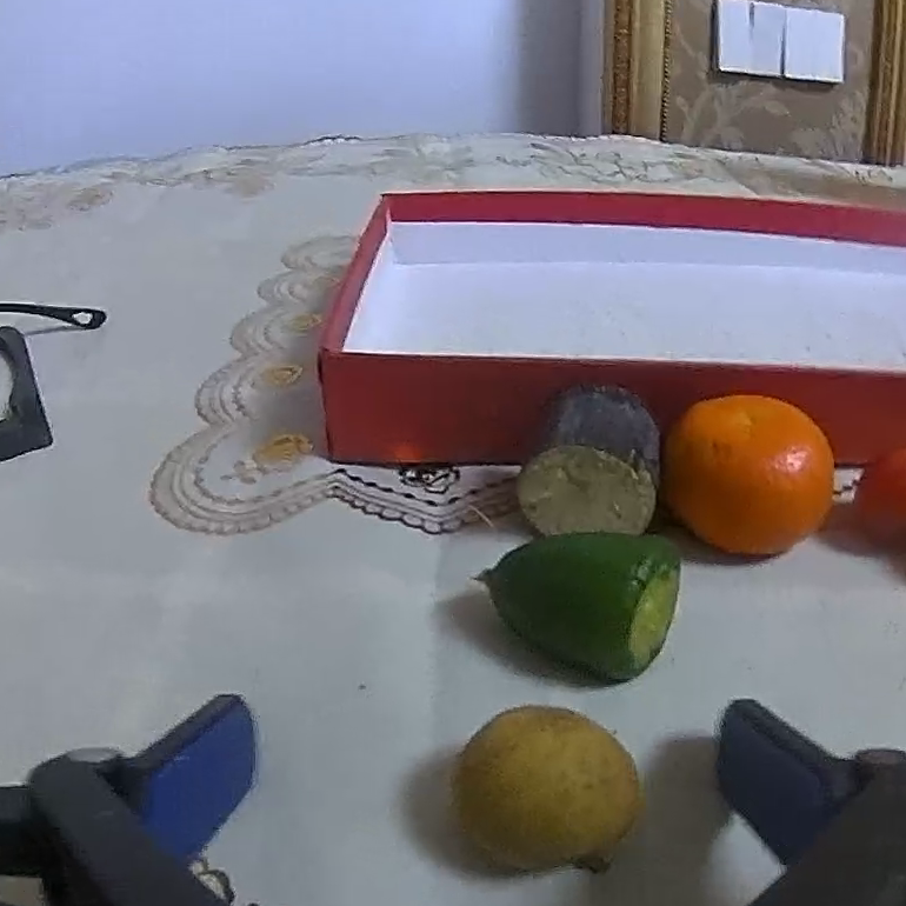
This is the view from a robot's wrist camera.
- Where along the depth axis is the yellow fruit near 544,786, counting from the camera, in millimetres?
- ~129 millimetres.
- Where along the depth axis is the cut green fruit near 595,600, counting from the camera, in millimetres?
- ~166 millimetres.
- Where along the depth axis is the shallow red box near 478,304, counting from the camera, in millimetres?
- ~350 millimetres.
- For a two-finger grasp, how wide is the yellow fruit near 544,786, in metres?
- ~0.030 metres.
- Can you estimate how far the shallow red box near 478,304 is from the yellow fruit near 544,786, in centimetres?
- ~25.3 centimetres.
